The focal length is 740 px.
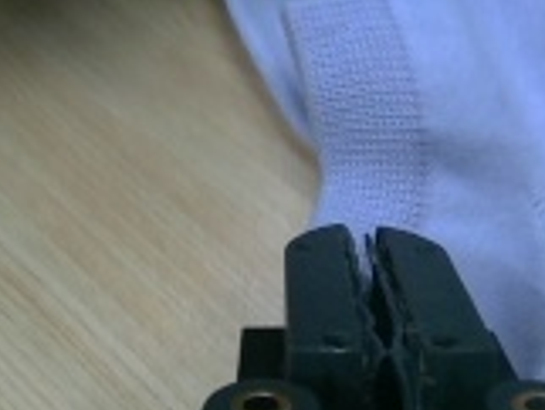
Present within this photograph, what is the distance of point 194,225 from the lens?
0.14 metres

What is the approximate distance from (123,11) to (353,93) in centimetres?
8.3

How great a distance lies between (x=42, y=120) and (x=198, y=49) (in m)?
0.04

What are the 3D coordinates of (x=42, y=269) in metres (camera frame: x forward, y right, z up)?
(0.135, -0.042, -0.012)

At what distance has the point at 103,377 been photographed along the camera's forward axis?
12.4cm

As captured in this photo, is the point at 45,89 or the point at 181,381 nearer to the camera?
the point at 181,381

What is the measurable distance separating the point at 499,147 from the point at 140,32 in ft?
0.30

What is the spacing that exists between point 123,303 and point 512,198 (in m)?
0.07

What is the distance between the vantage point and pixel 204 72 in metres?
0.15

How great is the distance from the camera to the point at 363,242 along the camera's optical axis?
4.07 inches

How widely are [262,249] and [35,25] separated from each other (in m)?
0.08

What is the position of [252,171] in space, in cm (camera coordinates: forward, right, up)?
(13.9, -0.4, 0.6)

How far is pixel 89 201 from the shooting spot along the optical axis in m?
0.14

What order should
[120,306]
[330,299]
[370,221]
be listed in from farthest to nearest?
[120,306] > [370,221] > [330,299]

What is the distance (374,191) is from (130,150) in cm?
6.1

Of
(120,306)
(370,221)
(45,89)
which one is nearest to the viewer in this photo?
(370,221)

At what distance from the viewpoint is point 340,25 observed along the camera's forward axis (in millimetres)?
99

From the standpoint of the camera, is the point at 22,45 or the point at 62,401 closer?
the point at 62,401

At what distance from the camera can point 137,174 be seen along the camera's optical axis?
0.14 m

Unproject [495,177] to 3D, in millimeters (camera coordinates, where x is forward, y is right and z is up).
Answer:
(97, 30, 4)

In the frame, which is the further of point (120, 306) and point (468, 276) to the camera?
point (120, 306)

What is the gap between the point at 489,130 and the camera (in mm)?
96

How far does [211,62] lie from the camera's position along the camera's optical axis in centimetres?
15.3
